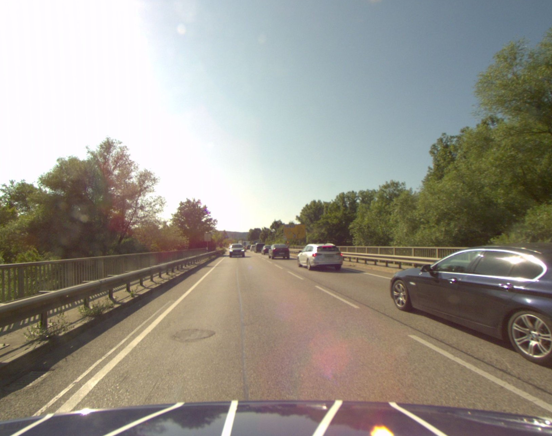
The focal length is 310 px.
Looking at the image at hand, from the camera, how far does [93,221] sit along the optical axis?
97.0ft

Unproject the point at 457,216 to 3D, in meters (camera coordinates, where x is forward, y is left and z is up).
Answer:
(20.68, -10.88, -0.03)

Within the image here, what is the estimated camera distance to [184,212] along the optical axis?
2037 inches

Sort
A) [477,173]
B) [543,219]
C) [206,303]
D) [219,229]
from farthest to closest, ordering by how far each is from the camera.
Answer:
[219,229] → [477,173] → [543,219] → [206,303]

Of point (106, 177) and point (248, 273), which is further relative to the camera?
point (106, 177)

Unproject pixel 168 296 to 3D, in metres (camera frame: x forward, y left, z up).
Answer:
(9.66, 3.63, -2.61)

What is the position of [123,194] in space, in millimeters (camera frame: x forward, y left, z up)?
(27969, 14724, 2312)

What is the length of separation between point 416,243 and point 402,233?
128 inches

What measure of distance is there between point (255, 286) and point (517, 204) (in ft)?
57.4

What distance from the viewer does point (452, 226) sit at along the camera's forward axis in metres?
19.4

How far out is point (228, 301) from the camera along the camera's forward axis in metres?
8.71

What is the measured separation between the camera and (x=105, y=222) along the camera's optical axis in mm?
27061

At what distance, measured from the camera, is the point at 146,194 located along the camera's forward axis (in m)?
34.8

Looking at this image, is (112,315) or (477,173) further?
(477,173)

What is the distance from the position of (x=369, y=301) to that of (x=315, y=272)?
9.19 m

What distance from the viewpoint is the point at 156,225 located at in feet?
105

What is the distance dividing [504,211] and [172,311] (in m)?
19.6

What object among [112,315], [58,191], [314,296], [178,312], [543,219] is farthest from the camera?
[58,191]

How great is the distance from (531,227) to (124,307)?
59.3ft

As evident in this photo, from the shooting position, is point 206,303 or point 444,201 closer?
point 206,303

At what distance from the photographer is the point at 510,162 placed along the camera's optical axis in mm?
22629

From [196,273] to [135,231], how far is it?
59.9 feet

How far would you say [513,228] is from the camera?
18310 mm
